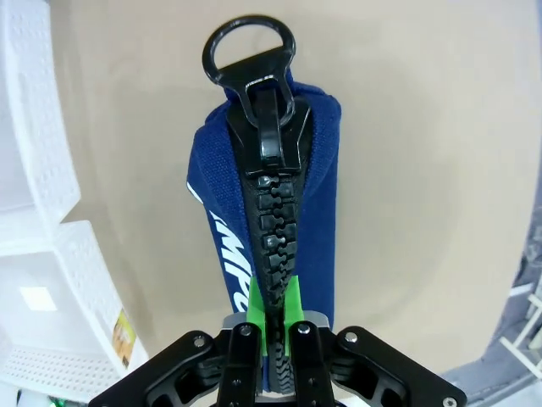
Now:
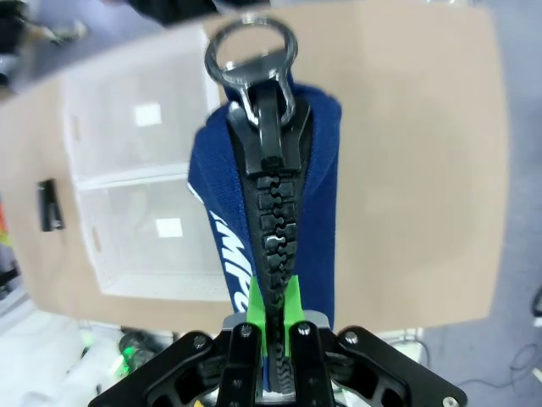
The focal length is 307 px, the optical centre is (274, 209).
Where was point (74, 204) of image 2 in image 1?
out of view
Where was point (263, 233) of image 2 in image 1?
moved
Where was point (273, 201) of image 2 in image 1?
moved
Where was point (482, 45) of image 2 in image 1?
out of view
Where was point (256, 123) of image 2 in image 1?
moved
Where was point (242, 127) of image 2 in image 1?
moved
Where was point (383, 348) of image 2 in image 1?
on the gripper
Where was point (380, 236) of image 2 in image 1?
[352, 299]
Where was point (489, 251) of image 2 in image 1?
[499, 291]
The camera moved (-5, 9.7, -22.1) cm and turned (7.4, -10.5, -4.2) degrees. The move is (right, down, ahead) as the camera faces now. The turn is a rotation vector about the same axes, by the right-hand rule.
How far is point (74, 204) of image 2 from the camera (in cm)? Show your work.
In image 1: out of view, so can't triangulate
Depth by eye ≈ 56.5 cm
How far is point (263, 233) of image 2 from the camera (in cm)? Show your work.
In image 1: it moved, so can't triangulate
Depth by eye ≈ 11.1 cm
